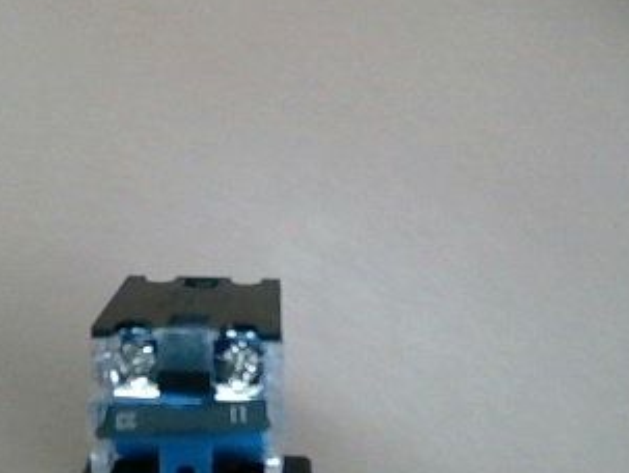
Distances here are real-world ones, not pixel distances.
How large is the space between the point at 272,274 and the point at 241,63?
0.10 meters

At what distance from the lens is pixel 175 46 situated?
39.1 centimetres

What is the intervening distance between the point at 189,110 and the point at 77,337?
12.1cm

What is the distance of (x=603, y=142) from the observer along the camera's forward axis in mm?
394

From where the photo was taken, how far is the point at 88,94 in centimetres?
38.6

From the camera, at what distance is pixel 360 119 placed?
0.39m

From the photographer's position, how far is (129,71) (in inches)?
15.30

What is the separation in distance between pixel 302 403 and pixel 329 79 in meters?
0.15

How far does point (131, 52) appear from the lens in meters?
0.39

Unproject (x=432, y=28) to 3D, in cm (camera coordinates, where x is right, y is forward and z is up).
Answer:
(5.8, 39.7, 10.3)

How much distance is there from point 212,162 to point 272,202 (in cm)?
3.5

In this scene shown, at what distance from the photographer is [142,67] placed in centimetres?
38.9

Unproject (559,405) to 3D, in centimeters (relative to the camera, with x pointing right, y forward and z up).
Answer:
(11.2, 38.0, -7.8)

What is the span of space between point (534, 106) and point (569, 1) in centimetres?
5.7

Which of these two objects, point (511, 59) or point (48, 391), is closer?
point (48, 391)

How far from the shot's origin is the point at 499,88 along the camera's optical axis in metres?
0.40

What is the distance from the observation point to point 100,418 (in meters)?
0.13

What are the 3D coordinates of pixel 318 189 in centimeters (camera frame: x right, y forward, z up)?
(0.1, 38.6, 2.3)

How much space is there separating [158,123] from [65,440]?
15.6cm
